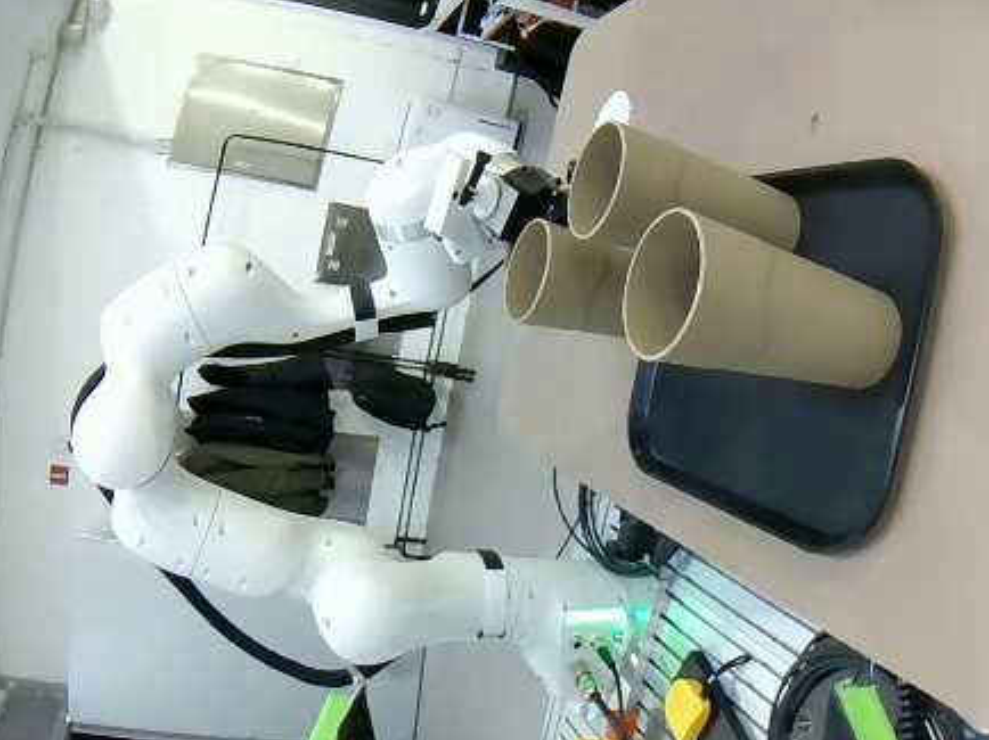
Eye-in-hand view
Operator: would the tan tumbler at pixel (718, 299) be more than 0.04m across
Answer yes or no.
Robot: yes
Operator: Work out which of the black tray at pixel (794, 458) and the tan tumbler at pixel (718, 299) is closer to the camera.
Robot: tan tumbler
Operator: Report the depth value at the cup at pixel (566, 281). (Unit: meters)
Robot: 0.623
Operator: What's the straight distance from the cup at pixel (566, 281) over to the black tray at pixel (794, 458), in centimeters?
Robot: 21.9
